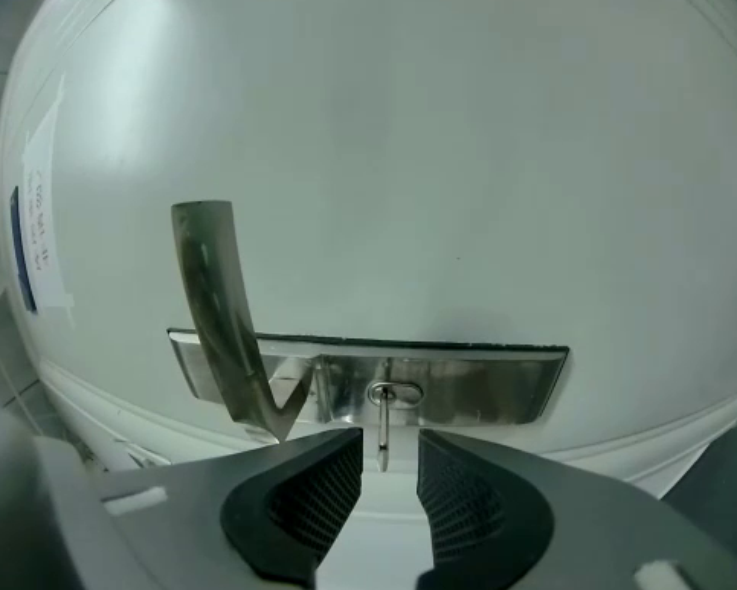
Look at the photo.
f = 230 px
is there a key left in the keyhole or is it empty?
there's a key in it
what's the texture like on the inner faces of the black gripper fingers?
they're covered in a grid-like, bumpy texture.
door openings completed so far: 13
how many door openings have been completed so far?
13 door openings
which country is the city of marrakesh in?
morocco
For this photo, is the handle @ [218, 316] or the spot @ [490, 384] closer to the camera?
The handle
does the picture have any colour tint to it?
yes, the whole picture has a dull greenish tint.
